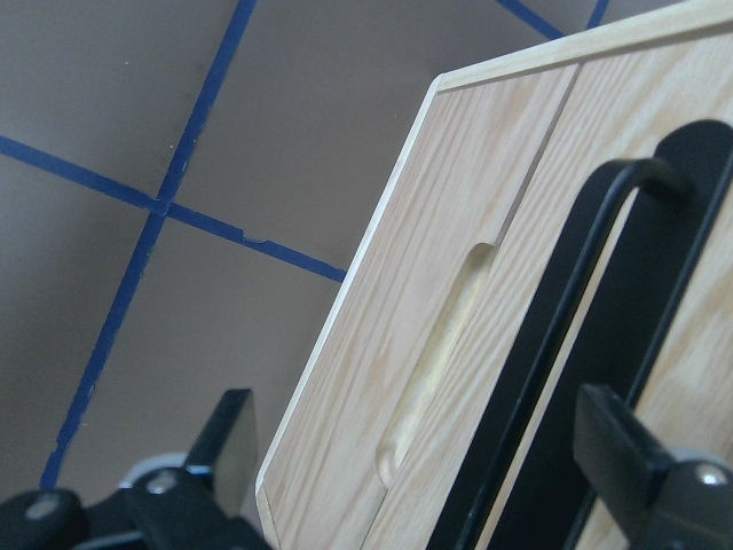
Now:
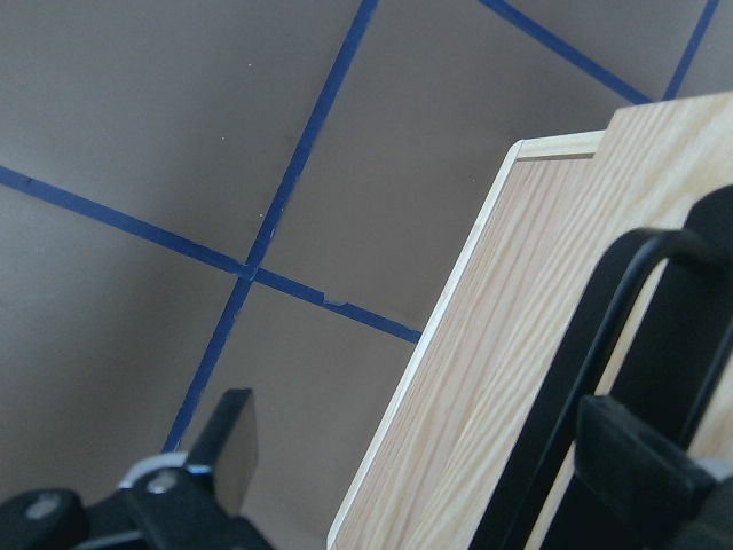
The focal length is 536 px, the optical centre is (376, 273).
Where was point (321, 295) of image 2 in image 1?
[240, 231]
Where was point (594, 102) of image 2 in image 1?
[514, 38]
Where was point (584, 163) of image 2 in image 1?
[494, 86]
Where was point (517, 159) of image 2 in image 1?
[437, 92]
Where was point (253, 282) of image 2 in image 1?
[166, 218]
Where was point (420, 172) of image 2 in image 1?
[340, 105]
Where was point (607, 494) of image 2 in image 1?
on the gripper
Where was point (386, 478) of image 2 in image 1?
[310, 413]
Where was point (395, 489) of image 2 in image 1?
[318, 422]
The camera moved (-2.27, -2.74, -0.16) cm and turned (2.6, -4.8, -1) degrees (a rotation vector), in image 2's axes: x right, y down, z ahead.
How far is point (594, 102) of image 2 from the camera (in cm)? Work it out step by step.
Same point in image 1: (514, 38)
Lens distortion: small
With the camera's turn undone = (514, 38) rotated by (-2.6, 4.8, 1) degrees = (564, 64)
Shift in y = 64 − 102 = -38 px
Pixels from centre = 64 − 273 = -209 px
Depth = (focal length × move down − pixels from centre × move ahead) ÷ shift = (536 × (-2.74) − (-209) × (-0.16)) ÷ (-38) = (-1468.64 − 33.44) ÷ (-38) = -1502.08 ÷ (-38) = 39.5 cm
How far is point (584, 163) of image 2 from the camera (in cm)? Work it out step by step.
Same point in image 1: (494, 86)
Lens distortion: small
With the camera's turn undone = (494, 86) rotated by (-2.6, 4.8, 1) degrees = (543, 112)
Shift in y = 112 − 163 = -51 px
Pixels from centre = 112 − 273 = -161 px
Depth = (focal length × move down − pixels from centre × move ahead) ÷ shift = (536 × (-2.74) − (-161) × (-0.16)) ÷ (-51) = (-1468.64 − 25.76) ÷ (-51) = -1494.4 ÷ (-51) = 29.3 cm
